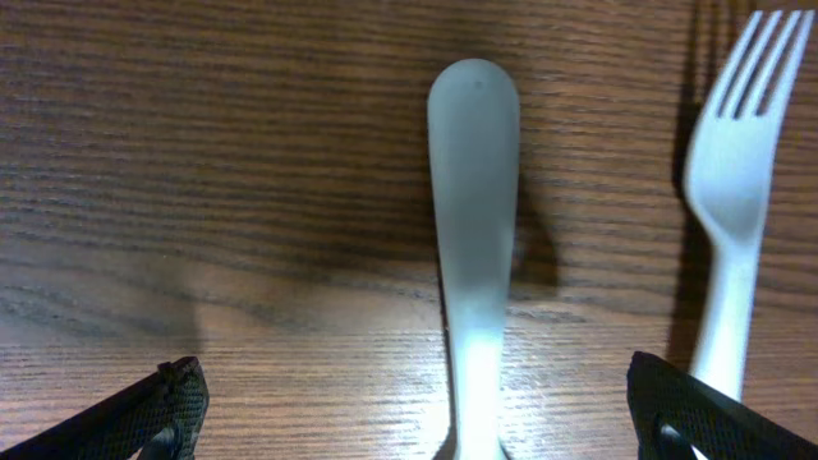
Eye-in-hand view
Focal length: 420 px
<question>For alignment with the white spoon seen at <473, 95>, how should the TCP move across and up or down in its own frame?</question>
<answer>The sideways and vertical offset from the gripper's axis to the white spoon seen at <473, 95> is 1.6 centimeters right and 5.9 centimeters up.</answer>
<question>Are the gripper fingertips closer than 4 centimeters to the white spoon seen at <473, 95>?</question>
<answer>No.</answer>
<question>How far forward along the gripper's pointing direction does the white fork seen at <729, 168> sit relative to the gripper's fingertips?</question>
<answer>3.6 centimeters ahead.</answer>
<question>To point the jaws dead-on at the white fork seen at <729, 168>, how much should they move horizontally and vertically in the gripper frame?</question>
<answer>The in-plane displacement from the gripper axis to the white fork seen at <729, 168> amounts to 8.7 centimeters right and 4.0 centimeters up.</answer>
